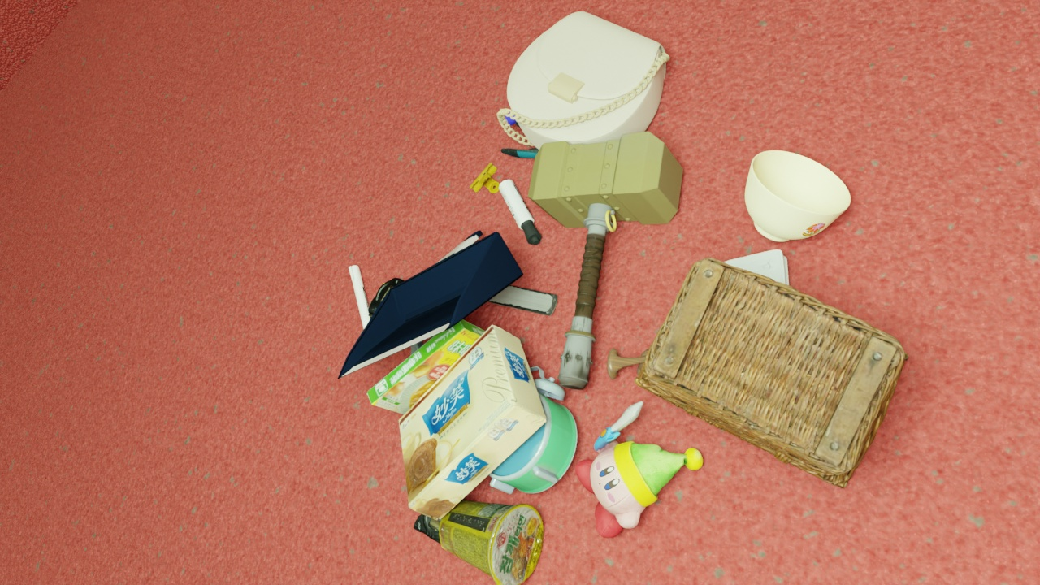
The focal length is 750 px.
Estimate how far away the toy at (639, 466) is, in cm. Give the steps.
Edge pixels: (599, 534), (695, 448)
Actual span across the line of sight ≈ 15.1 cm
Span in the image = √((695 − 599)² + (534 − 448)²) = 129 px
Distance from the camera = focal length × actual span ÷ span in the image = 750 × 15.1 ÷ 129 = 87.8 cm
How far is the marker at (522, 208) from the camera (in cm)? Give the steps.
Edge pixels: (503, 180), (537, 244)
Actual span across the line of sight ≈ 11.0 cm
Span in the image = √((537 − 503)² + (244 − 180)²) = 72 px
Distance from the camera = focal length × actual span ÷ span in the image = 750 × 11.0 ÷ 72 = 114.6 cm
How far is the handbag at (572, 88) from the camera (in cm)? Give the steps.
Edge pixels: (508, 79), (663, 79)
Actual span across the line of sight ≈ 22.6 cm
Span in the image = 663 − 508 = 155 px
Distance from the camera = focal length × actual span ÷ span in the image = 750 × 22.6 ÷ 155 = 109.4 cm
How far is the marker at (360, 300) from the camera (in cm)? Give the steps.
Edge pixels: (353, 264), (367, 324)
Actual span across the line of sight ≈ 10.2 cm
Span in the image = √((367 − 353)² + (324 − 264)²) = 62 px
Distance from the camera = focal length × actual span ÷ span in the image = 750 × 10.2 ÷ 62 = 123.4 cm
